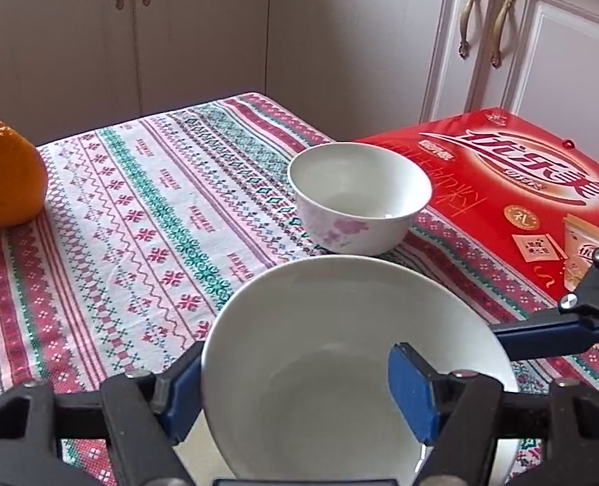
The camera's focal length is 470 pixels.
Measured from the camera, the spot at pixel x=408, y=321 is 17.8 centimeters away.
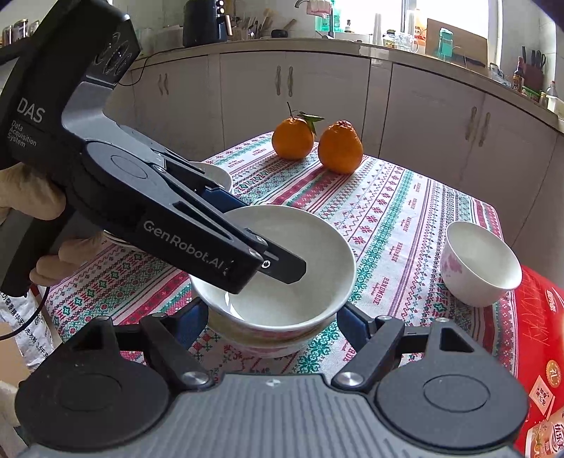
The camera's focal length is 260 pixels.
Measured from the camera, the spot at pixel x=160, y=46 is 121.2 centimeters away.
